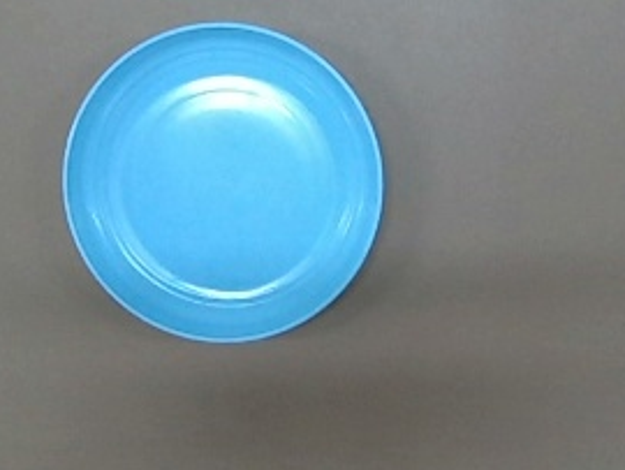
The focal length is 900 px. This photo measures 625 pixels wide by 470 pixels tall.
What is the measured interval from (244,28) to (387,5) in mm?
92

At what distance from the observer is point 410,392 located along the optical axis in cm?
59.3

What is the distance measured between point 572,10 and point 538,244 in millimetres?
148

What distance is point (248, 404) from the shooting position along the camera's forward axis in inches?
23.53

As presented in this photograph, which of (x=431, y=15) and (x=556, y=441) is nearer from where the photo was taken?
(x=431, y=15)

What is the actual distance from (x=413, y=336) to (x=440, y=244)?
63mm

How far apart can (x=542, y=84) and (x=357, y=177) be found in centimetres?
13.0

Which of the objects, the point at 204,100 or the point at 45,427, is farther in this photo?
the point at 45,427

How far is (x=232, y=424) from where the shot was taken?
1.970ft

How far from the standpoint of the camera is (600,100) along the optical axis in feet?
1.836

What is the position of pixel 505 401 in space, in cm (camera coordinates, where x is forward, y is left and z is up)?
(59.2, -12.6, -10.8)

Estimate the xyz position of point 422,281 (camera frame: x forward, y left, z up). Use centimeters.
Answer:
(58.1, -7.1, -2.9)

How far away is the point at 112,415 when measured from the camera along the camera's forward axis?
1.976 feet

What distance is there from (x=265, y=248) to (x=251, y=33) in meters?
0.135

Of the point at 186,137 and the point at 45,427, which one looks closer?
the point at 186,137

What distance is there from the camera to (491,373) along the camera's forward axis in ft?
1.932

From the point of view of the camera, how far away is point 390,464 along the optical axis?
60.1 cm

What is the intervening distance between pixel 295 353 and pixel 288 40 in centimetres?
20.2

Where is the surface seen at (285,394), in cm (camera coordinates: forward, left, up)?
(59.6, 1.7, -10.4)

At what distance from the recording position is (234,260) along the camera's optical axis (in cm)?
57.5

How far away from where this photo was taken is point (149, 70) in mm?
553
